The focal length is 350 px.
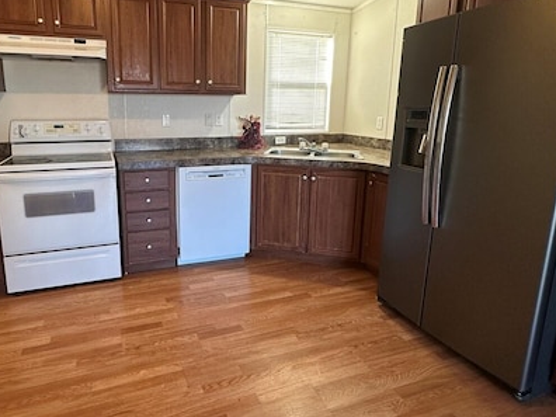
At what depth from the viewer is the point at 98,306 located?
2.32 m

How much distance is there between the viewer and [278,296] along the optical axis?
263cm

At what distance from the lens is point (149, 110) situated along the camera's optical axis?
117 inches

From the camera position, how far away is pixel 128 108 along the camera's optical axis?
2.90 metres

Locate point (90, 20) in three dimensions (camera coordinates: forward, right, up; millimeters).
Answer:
(2310, -1416, 1421)

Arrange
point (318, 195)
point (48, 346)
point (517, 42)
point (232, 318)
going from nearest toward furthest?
point (517, 42) < point (48, 346) < point (232, 318) < point (318, 195)

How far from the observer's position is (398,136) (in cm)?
226

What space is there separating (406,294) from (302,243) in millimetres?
995

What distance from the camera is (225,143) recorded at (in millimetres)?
3390

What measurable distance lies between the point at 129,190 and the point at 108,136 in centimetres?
58

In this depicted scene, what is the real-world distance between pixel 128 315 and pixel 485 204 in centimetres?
213

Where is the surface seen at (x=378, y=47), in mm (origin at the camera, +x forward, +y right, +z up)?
(3320, 916, 1548)

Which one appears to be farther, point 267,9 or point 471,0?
point 267,9

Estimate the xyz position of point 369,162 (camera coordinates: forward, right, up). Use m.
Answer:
(2.85, 0.69, 0.39)

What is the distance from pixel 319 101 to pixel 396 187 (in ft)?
5.86

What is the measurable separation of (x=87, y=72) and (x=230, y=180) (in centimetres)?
153

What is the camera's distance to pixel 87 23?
2.31m

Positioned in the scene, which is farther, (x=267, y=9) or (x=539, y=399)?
(x=267, y=9)

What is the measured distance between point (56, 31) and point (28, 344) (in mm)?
2108

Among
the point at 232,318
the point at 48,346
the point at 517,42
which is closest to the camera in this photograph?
the point at 517,42

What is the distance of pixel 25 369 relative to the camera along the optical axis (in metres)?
1.73

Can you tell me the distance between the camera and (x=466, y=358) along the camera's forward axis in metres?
2.05
